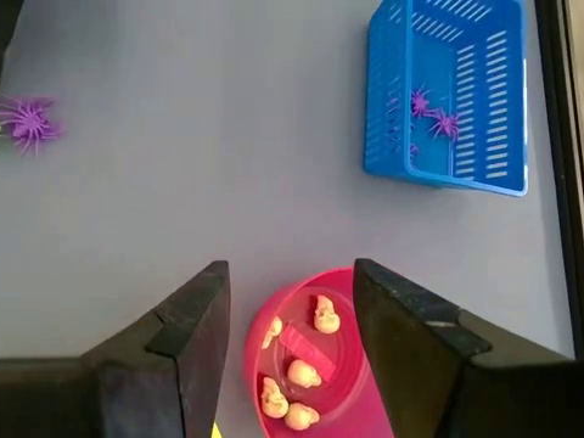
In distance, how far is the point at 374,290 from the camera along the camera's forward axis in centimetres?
9.3

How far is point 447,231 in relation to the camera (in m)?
0.34

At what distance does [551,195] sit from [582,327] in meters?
0.13

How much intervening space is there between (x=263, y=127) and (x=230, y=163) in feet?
0.12

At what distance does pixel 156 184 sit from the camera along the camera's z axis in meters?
0.23

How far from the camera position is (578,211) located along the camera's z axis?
1.300 ft

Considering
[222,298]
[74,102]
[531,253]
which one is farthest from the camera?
[531,253]

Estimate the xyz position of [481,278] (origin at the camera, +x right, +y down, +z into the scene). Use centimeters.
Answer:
(15.8, 5.0, 35.0)

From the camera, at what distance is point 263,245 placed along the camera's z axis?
26.1cm

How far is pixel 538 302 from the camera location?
14.92 inches

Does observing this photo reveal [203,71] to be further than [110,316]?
Yes

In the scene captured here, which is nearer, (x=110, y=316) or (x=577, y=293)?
(x=110, y=316)

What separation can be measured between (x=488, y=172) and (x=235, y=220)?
0.657 feet

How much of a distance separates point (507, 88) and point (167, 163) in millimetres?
258

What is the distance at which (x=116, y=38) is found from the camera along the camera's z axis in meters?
0.23

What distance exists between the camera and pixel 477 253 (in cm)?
35.1

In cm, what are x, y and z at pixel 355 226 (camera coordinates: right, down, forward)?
(4.6, 0.6, 29.6)
